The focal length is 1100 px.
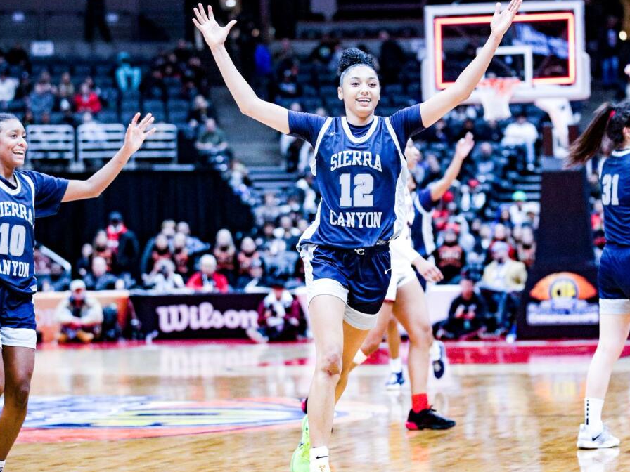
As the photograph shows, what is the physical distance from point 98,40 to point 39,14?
1661mm

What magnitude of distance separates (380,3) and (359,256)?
24448 millimetres

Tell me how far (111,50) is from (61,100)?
403 cm

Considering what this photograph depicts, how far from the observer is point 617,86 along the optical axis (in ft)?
80.5

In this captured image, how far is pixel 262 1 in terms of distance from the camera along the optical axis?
28084mm

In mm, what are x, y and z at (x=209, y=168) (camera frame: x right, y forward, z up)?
(-1960, 20594, 1265)

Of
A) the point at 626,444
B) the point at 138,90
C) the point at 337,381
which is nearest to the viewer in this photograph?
the point at 337,381

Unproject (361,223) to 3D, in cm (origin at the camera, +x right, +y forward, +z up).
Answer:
(23, 546, 6)

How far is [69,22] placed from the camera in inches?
1091

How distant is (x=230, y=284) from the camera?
17.9m

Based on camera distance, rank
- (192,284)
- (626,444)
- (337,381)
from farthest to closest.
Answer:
(192,284)
(626,444)
(337,381)

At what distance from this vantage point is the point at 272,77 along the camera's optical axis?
81.3ft

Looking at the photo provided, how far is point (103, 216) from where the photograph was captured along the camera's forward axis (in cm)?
2040

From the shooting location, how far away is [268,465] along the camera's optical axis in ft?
20.6

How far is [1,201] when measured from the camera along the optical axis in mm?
5655

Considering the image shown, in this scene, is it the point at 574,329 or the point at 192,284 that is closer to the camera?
the point at 574,329

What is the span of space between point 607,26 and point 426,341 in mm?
20548

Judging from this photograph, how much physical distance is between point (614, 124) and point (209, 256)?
11.8 m

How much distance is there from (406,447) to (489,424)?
1116mm

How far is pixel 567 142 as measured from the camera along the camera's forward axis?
14593 millimetres

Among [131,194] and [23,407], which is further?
[131,194]

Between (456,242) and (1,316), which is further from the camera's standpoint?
(456,242)

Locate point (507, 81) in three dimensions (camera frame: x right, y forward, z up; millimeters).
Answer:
(2655, 15259, 2140)
